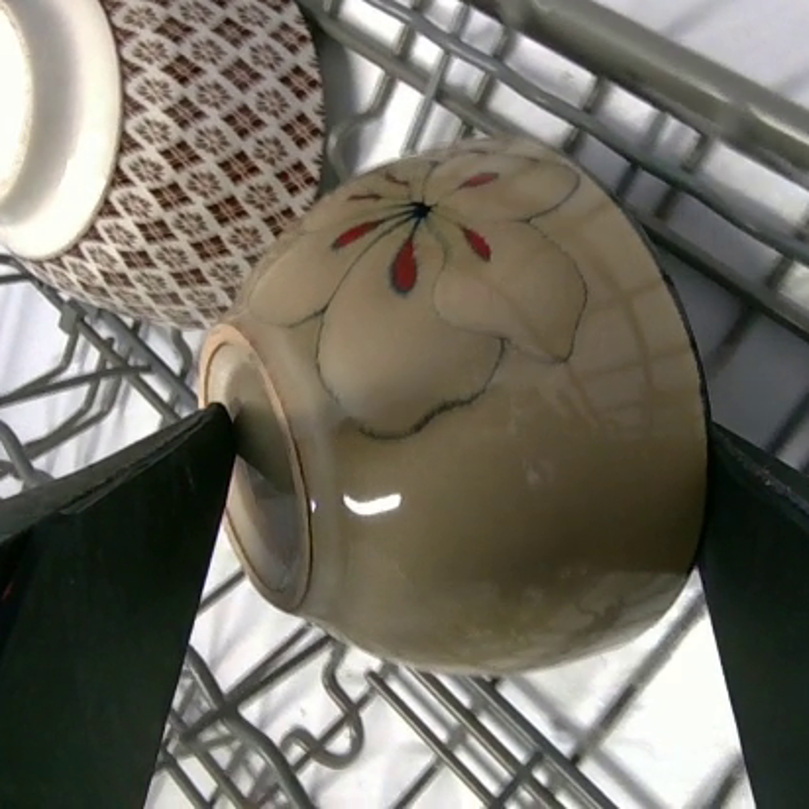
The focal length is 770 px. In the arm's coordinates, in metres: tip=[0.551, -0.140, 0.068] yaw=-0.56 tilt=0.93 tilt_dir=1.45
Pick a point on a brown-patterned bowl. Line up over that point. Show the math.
Brown-patterned bowl: at (124, 101)
Going straight down, the gripper lands at: (459, 434)
Gap right in the picture ≈ -0.092 m
Gap up in the picture ≈ 0.073 m
Picture right, in the arm's axes = (cos(yaw), sin(yaw)) = (cos(-0.56), sin(-0.56)) = (0.847, -0.531)
Picture up, in the arm's axes = (-sin(yaw), cos(yaw)) = (0.531, 0.847)
Move = gap right × picture right + gap up × picture up = -0.092 × (0.847, -0.531) + 0.073 × (0.531, 0.847) = (-0.039, 0.111) m
New position = tip + move = (0.551, -0.140) + (-0.039, 0.111) = (0.512, -0.029) m
Length of the move = √((-0.039)² + 0.111²) = 0.118 m
Lined up before moving (within 0.02 m)? 0.118 ≥ 0.02, so no
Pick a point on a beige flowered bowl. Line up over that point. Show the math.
Beige flowered bowl: at (456, 372)
Going straight down, the gripper lands at: (459, 434)
Gap right in the picture ≈ 0.020 m
Gap up in the picture ≈ 0.016 m
Picture right, in the arm's axes = (cos(yaw), sin(yaw)) = (cos(-0.56), sin(-0.56)) = (0.847, -0.531)
Picture up, in the arm's axes = (-sin(yaw), cos(yaw)) = (0.531, 0.847)
Move = gap right × picture right + gap up × picture up = 0.020 × (0.847, -0.531) + 0.016 × (0.531, 0.847) = (0.025, 0.003) m
New position = tip + move = (0.551, -0.140) + (0.025, 0.003) = (0.576, -0.137) m
Length of the move = √(0.025² + 0.003²) = 0.025 m
Lined up before moving (within 0.02 m)? 0.025 ≥ 0.02, so no
